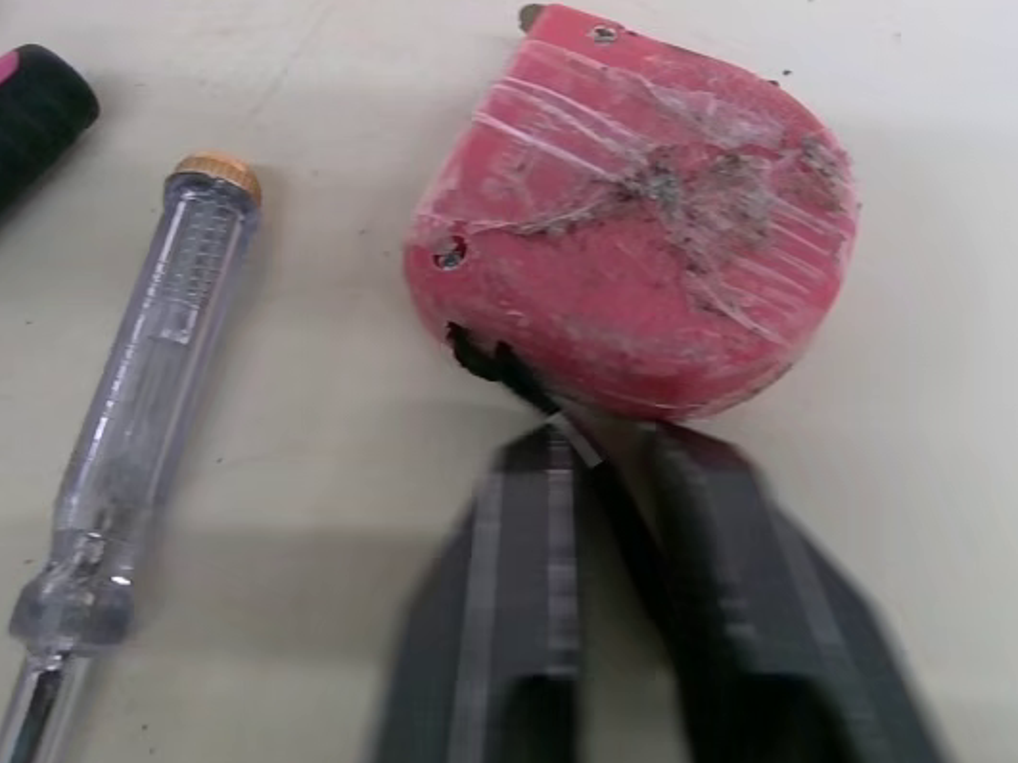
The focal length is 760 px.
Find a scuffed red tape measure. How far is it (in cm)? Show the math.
Position in the image: (637, 217)
Edge pixels: (458, 143), (827, 310)
Size in pixels = sqrt((827 - 458)^2 + (310 - 143)^2) = 405 px
True size: about 5.2 cm
Distance = focal length * true size / size in pixels = 760 * 5.2 / 405 = 9.8 cm
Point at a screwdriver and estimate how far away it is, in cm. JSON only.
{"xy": [75, 610], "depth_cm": 8.4}
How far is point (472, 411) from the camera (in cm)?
10.3
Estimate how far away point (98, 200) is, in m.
0.12
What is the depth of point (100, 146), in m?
0.12
